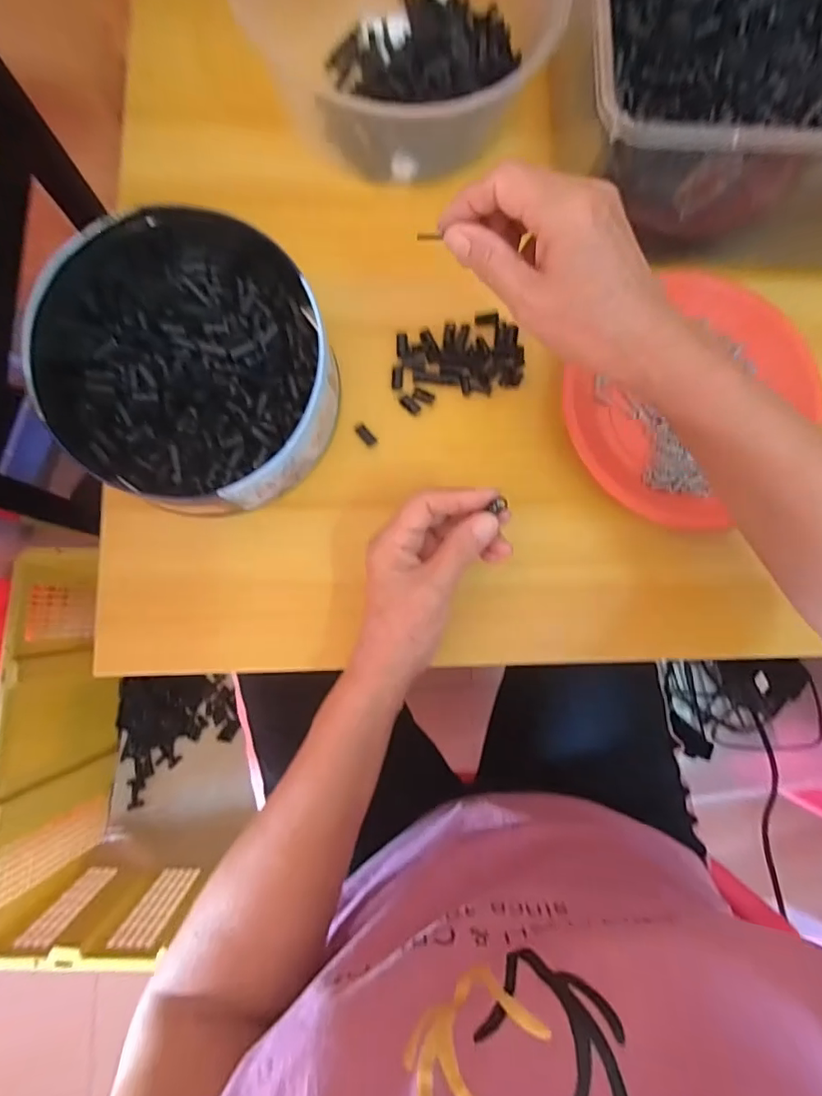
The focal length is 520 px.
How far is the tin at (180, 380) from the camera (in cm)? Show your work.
Edge pixels: (21, 359), (336, 361)
Physical size ~ 21.7 cm
Size in the image = sqrt((336 - 21)**2 + (361 - 359)**2) = 315 px
Depth = focal length * physical size / size in the image = 520 * 21.7 / 315 = 35.8 cm
